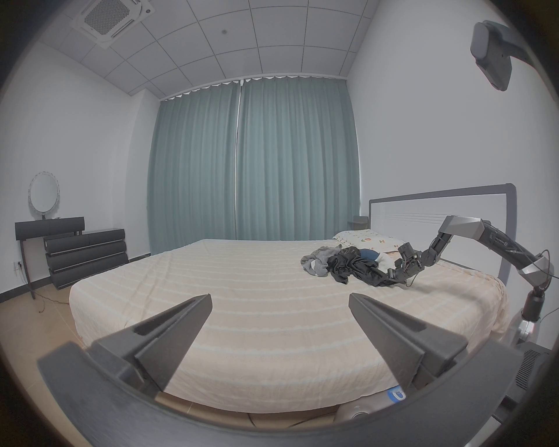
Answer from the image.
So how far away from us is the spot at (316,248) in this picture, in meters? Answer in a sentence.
From the viewpoint of this photo, the spot at (316,248) is 1.280m away.
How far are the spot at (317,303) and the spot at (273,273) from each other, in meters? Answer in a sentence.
In the real scene, the spot at (317,303) and the spot at (273,273) are separated by 0.314m, point to point.
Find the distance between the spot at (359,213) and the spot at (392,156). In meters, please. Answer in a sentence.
The estimated distance from the spot at (392,156) to the spot at (359,213) is 0.919m.
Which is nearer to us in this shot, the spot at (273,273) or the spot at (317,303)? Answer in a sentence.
For the spot at (273,273) versus the spot at (317,303), closer to the camera is the spot at (317,303).
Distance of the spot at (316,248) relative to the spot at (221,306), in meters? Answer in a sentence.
From the spot at (221,306) to the spot at (316,248) it is 0.982m.
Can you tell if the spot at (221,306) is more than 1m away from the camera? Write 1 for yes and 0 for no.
0
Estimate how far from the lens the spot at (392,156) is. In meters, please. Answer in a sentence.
The depth at the spot at (392,156) is 1.152m.
